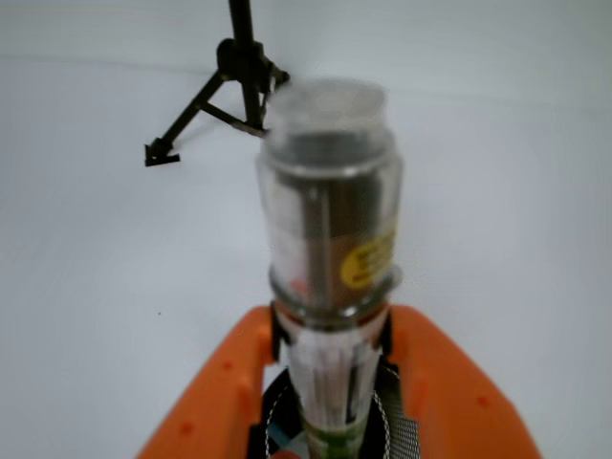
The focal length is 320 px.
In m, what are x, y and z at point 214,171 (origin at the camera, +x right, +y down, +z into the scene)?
(-0.100, -0.063, 0.321)

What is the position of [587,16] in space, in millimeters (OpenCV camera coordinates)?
(260, -210, 304)

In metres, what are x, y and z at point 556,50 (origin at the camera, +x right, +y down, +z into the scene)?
(0.247, -0.191, 0.333)

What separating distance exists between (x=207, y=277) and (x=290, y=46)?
25.5 centimetres

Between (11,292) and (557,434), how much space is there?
43.7 centimetres

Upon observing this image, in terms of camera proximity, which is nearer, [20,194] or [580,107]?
[20,194]

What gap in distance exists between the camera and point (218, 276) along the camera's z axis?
0.276 meters

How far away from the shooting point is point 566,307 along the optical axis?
0.931 feet

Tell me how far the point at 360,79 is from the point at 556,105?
0.765 ft

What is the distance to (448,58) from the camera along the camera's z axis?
1.144ft

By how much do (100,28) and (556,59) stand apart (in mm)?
478

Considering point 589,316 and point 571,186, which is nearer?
point 589,316

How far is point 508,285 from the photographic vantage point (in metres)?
0.290

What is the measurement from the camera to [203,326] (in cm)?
25.8

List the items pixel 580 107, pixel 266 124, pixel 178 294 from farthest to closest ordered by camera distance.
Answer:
pixel 580 107
pixel 266 124
pixel 178 294

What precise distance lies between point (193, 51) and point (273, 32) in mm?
90

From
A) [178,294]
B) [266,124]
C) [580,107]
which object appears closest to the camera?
[178,294]

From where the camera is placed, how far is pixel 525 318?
0.278 meters

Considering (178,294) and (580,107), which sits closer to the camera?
(178,294)

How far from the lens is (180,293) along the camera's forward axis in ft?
0.878

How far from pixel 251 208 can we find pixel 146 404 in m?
0.173

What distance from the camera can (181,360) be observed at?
0.807ft

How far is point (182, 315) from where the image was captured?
26.0cm
